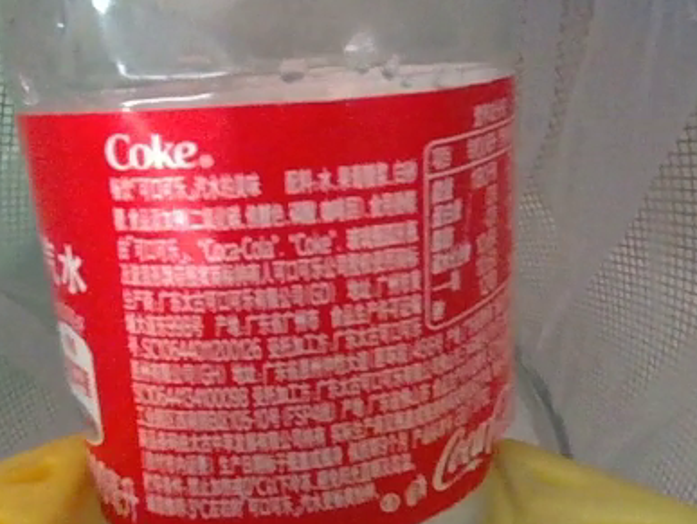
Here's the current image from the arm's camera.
Measure the straight-line distance from the upright red-labelled Coke bottle near [260, 278] to the point at [181, 380]. Measure in inches. Number only. 0.6
Estimate depth: the upright red-labelled Coke bottle near [260, 278]. Measure in inches. Number only. 2.8
what depth is the point at [181, 380] at
Measure in inches. Number only. 2.9
Checking: how far is the point at [265, 170] from my camera right now, in inches? Number only. 2.6
Q: distance between the point at [47, 135] and the point at [253, 206], in inches? Number only. 1.0
